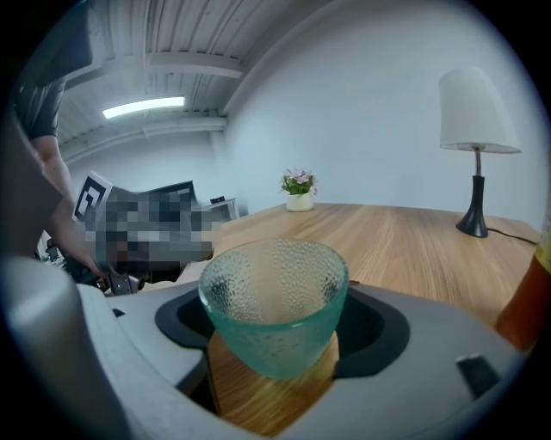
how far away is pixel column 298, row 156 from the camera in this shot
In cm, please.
132.3 cm.
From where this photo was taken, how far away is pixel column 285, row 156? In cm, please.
I'd say 145.9 cm.
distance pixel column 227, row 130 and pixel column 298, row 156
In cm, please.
About 202.8 cm apart.
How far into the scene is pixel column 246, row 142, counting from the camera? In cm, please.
Its depth is about 196.0 cm.
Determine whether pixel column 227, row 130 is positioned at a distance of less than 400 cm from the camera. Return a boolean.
True
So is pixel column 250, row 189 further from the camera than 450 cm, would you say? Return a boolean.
False
